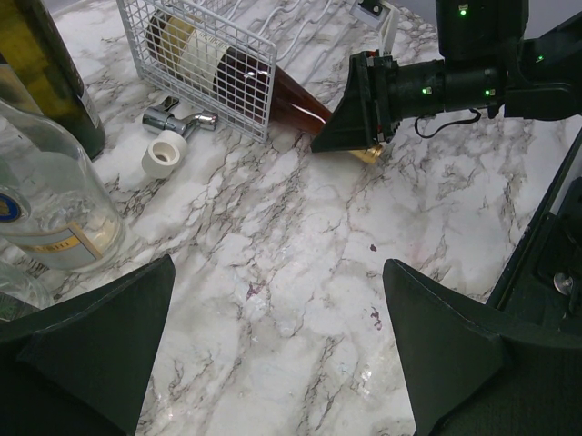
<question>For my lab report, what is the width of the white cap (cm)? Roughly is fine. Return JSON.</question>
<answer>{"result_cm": 4}</answer>
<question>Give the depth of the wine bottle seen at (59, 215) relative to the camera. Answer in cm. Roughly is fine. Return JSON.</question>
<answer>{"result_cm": 27}</answer>
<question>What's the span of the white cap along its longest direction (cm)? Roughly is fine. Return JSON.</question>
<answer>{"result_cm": 6}</answer>
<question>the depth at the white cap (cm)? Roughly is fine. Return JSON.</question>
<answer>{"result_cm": 39}</answer>
